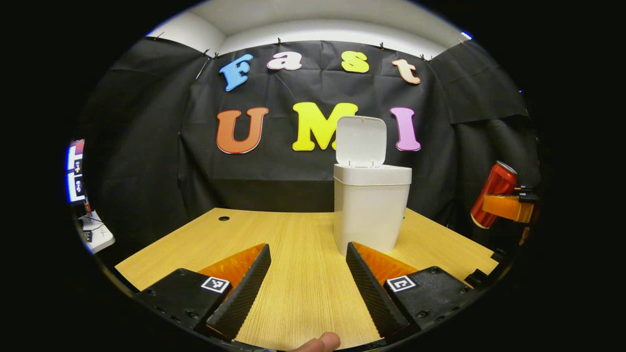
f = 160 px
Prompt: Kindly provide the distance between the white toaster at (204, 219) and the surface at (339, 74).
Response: Not visible

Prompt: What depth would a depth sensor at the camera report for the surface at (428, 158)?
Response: Approx. 75.6 cm

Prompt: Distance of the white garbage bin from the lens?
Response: Approx. 33.9 cm

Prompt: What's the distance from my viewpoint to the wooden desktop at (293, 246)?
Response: Approx. 42.4 cm

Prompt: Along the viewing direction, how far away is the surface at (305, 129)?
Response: Approx. 76.0 cm

